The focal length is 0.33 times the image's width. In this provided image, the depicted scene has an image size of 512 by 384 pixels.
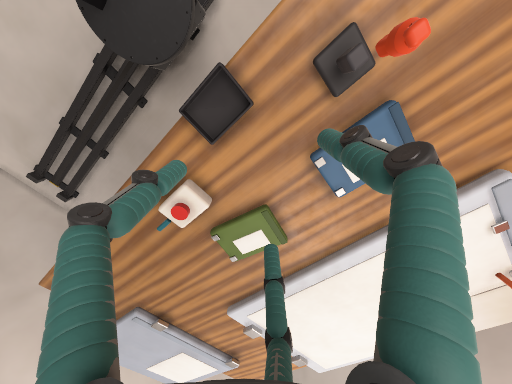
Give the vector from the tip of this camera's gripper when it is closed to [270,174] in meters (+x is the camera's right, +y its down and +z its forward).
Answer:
(0.033, -0.041, 0.267)

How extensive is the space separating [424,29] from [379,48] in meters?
0.050

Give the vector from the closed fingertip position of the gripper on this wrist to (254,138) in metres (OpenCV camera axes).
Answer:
(-0.005, -0.115, 0.229)

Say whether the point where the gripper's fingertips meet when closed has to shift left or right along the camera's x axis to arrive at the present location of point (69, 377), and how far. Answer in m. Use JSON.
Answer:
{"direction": "left", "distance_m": 0.045}

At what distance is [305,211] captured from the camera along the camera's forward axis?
0.479 m

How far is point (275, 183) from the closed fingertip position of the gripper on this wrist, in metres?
0.282

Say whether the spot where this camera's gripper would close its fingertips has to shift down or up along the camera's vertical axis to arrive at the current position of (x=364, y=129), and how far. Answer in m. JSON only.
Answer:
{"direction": "up", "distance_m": 0.033}

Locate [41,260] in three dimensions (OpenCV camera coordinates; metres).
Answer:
(-1.383, 0.442, 1.177)

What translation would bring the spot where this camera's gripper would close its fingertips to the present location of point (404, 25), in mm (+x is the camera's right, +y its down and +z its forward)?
(135, -153, 2)

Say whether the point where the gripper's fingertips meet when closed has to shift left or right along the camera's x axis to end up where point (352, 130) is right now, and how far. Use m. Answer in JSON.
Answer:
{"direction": "right", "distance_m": 0.053}

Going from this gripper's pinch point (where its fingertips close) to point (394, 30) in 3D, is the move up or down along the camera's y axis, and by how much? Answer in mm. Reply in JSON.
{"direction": "up", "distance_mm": 156}

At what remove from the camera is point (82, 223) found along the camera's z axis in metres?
0.075

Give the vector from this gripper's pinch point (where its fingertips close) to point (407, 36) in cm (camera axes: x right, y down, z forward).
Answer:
(13.6, -14.1, -0.1)

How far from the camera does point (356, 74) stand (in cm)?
32.0

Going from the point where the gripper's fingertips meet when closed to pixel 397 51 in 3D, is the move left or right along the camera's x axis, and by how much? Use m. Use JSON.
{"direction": "right", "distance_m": 0.138}

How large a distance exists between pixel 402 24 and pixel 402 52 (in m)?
0.022

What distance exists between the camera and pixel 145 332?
752mm

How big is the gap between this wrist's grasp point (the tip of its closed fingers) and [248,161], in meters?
0.264

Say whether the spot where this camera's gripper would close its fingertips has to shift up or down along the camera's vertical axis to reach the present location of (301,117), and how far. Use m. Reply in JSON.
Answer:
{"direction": "up", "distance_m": 0.151}

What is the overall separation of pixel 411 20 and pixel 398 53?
0.079 feet
